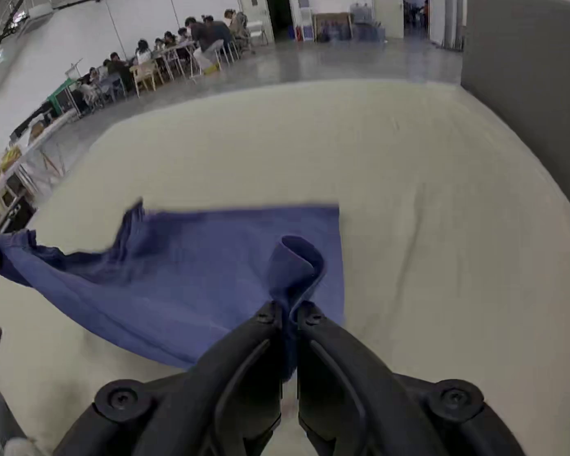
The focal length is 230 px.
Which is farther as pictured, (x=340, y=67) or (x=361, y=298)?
(x=340, y=67)

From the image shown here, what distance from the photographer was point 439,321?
0.831 feet

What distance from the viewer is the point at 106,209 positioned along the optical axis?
53.3cm

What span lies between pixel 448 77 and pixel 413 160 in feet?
10.522

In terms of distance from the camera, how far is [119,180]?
0.617 m

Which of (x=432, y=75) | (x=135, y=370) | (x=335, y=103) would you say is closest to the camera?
(x=135, y=370)

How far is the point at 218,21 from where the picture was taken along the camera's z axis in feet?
10.632

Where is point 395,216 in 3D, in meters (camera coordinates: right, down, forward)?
(0.189, -0.017, 0.370)

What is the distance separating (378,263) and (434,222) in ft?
0.441

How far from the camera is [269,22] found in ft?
15.327

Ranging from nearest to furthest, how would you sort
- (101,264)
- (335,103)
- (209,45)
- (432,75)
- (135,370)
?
(135,370)
(101,264)
(335,103)
(432,75)
(209,45)

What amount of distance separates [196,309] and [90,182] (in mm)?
805

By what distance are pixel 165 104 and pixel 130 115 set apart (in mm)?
828

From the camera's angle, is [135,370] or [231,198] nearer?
[135,370]

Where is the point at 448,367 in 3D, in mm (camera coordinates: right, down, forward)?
(205, 183, 214)

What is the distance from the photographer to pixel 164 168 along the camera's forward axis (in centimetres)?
59.7

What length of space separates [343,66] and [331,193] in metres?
3.226

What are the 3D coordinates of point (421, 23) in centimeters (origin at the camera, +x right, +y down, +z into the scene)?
(425.2, -620.3, 438.2)

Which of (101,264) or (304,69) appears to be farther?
(304,69)

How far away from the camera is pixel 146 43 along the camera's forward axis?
325.4 cm

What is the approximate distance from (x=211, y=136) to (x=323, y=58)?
12.150 ft

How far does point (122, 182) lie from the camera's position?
602 mm

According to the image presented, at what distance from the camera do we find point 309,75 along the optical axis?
2.507m
